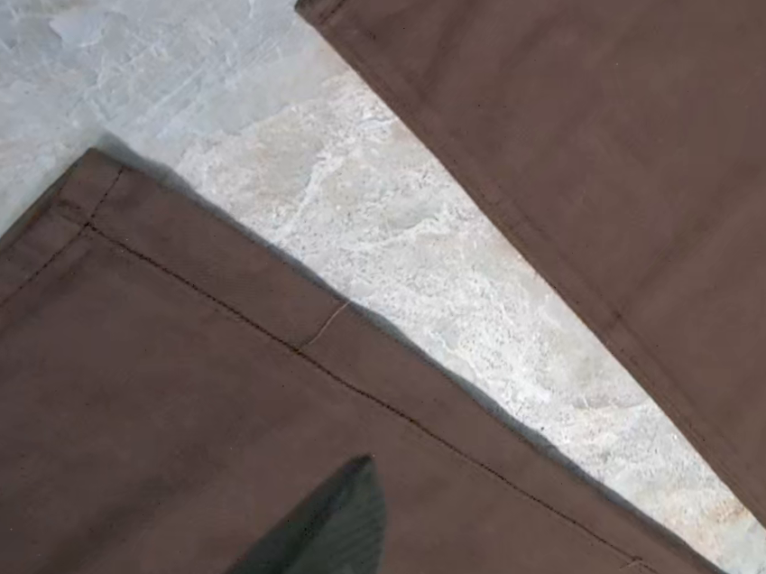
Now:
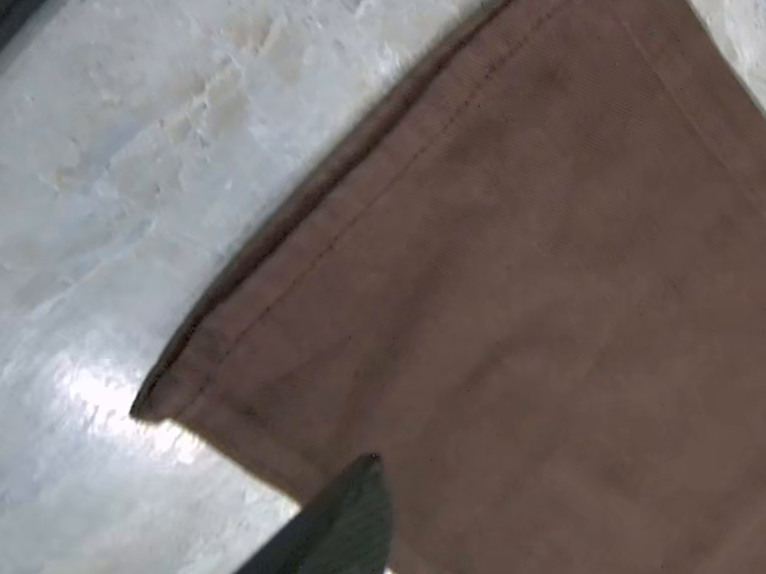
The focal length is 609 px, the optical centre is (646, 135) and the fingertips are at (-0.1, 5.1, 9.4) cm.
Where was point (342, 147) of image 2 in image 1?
out of view
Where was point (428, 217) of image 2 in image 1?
out of view
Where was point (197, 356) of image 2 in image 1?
out of view
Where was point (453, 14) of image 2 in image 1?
out of view
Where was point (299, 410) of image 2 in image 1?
[404, 42]
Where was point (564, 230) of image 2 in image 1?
out of view
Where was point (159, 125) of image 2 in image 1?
out of view
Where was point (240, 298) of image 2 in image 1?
out of view
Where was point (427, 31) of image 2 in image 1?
out of view
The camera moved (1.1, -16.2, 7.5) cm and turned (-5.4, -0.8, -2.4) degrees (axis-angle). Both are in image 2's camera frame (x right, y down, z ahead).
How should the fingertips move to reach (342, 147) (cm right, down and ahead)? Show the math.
Same point in image 1: out of view, so can't triangulate
Estimated depth ≈ 20.2 cm
Right of the camera = (x − centre x) × depth ÷ focal length = (342 − 646) × 20.2 ÷ 609 = -10.1 cm
Down from the camera = (y − centre y) × depth ÷ focal length = (147 − 135) × 20.2 ÷ 609 = 0.4 cm
From the fingertips = (right, down, depth) − fingertips = (-10.1, 0.4, 20.2) − (-0.1, 5.1, 9.4) = (-10.0, -4.7, 10.8) cm
Would closing now pinch that exact spot? no
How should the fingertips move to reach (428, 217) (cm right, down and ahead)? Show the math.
Same point in image 1: out of view, so can't triangulate
Estimated depth ≈ 21.5 cm
Right of the camera ≈ -7.7 cm
Down from the camera ≈ 2.7 cm
From the fingertips = (right, down, depth) − fingertips = (-7.7, 2.7, 21.5) − (-0.1, 5.1, 9.4) = (-7.6, -2.4, 12.1) cm
Would closing now pinch that exact spot? no
